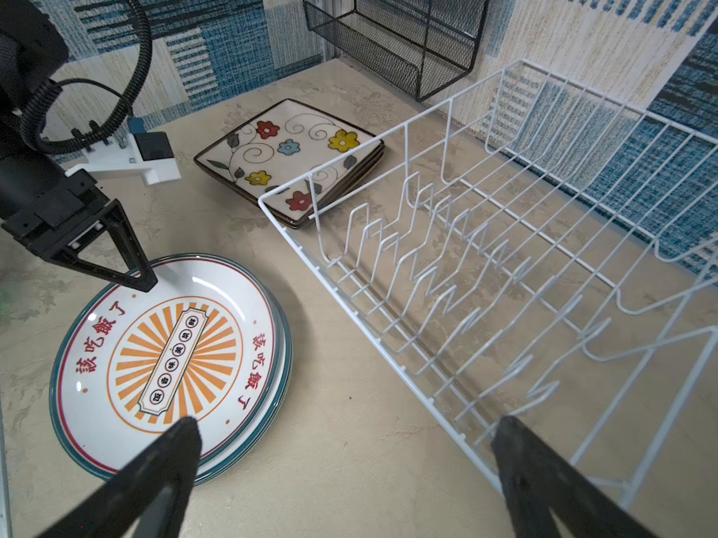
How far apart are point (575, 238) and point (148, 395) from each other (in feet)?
1.809

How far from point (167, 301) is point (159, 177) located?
134 millimetres

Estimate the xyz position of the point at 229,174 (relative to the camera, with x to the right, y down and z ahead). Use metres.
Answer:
(-0.188, -0.129, 0.433)

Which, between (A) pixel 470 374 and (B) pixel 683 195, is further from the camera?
(B) pixel 683 195

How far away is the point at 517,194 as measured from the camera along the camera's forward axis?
473mm

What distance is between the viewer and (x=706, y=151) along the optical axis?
367mm

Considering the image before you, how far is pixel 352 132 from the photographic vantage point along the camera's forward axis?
0.498 metres

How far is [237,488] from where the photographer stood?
272mm

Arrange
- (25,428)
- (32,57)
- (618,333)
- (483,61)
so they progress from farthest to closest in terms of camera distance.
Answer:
(483,61) → (618,333) → (25,428) → (32,57)

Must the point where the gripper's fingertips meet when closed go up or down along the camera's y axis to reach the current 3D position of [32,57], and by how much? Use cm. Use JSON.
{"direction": "up", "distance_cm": 18.7}

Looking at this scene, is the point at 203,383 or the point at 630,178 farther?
the point at 630,178

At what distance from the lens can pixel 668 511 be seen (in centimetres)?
27.1

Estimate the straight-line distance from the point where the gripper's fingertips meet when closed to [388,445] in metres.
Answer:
0.227

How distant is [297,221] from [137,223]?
25.7 centimetres

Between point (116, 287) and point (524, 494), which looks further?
point (116, 287)

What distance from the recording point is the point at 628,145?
418mm

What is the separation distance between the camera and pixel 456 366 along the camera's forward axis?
0.332 metres

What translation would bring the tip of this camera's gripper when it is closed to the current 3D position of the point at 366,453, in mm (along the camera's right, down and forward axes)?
(10, 113, 193)

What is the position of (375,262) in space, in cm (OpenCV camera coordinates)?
(2.1, -0.8, 40.0)

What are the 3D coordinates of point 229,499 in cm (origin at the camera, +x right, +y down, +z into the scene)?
(-11.6, 19.2, 26.7)

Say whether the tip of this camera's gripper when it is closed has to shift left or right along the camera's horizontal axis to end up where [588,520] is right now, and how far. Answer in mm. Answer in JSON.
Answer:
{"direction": "right", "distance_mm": 49}

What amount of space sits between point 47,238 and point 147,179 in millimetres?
96

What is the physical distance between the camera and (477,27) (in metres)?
0.461

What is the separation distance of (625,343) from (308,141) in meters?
0.488

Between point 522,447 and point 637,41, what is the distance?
0.498 metres

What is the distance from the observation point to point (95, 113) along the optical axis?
55.9cm

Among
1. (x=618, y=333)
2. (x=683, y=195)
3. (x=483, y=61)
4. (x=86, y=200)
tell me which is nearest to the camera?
(x=86, y=200)
